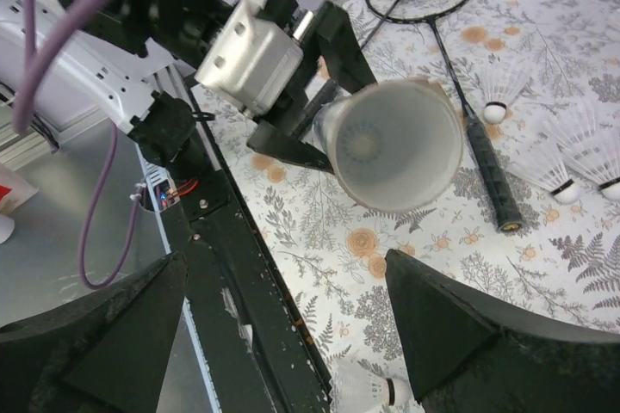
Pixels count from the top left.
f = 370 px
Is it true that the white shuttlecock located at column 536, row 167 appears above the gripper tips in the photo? Yep
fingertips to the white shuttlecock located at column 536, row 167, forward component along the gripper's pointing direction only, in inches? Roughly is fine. 9in
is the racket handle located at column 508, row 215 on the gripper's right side Yep
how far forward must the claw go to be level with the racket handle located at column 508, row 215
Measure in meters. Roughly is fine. 0.19m
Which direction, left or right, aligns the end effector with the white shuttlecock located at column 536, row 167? Right
